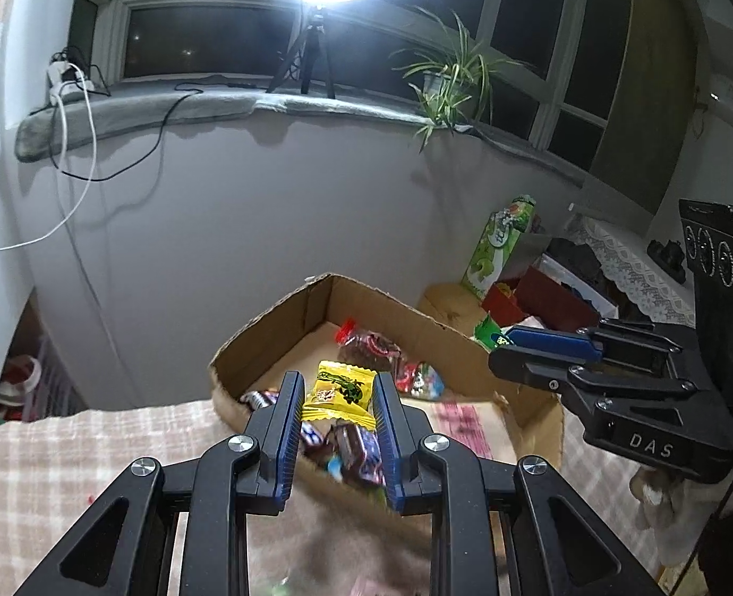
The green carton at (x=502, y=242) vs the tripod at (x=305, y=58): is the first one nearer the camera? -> No.
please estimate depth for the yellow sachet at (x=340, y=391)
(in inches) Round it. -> Approximately 5 in.
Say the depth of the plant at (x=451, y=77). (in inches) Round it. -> Roughly 20 in from the viewpoint.
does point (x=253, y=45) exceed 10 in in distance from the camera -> Yes.
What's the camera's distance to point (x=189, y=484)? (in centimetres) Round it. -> Roughly 6 cm from the viewpoint.
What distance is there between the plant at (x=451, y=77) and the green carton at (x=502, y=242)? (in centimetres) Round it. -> Best guess: 46 cm.
